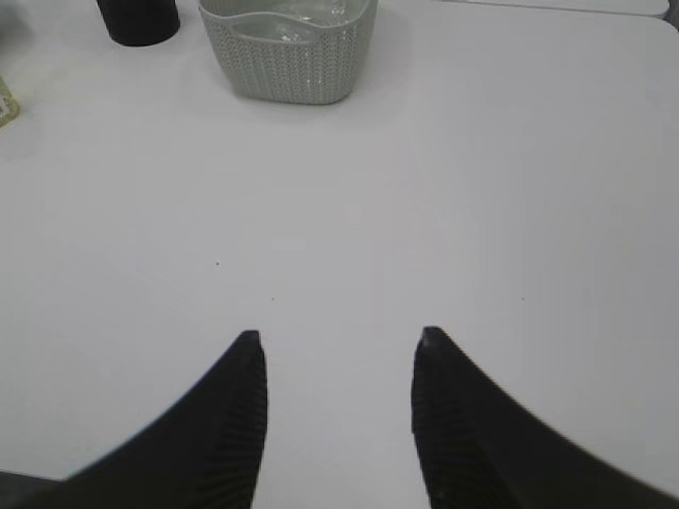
- quick q: the spot at pixel (623, 395) farther from cam than the spot at pixel (338, 222)?
a) Yes
b) No
- b)
- quick q: the spot at pixel (226, 55) farther from cam than the spot at pixel (485, 319)?
a) No
b) Yes
- b)
- From where this photo was taken, how far away is the spot at pixel (446, 256)?
a) 23.3 centimeters
b) 40.5 centimeters
c) 13.5 centimeters
d) 70.2 centimeters
- b)
- Find the depth of the spot at pixel (184, 230).
a) 129.5 centimeters
b) 41.9 centimeters
c) 227.5 centimeters
d) 73.7 centimeters
- b)
- What depth does the camera see the spot at pixel (468, 309) at?
a) 37.7 centimeters
b) 12.9 centimeters
c) 22.0 centimeters
- a)
